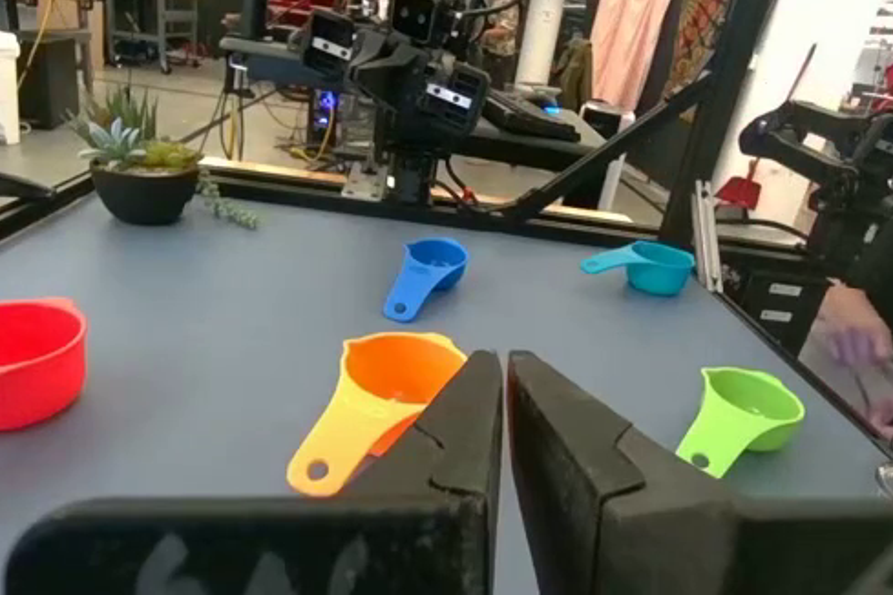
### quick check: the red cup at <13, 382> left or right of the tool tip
Left!

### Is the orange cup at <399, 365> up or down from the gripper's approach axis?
It's down.

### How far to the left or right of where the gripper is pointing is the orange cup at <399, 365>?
Roughly 4.4 cm to the left.

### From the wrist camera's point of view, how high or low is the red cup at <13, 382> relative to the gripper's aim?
Shift 10.1 cm down to line up.

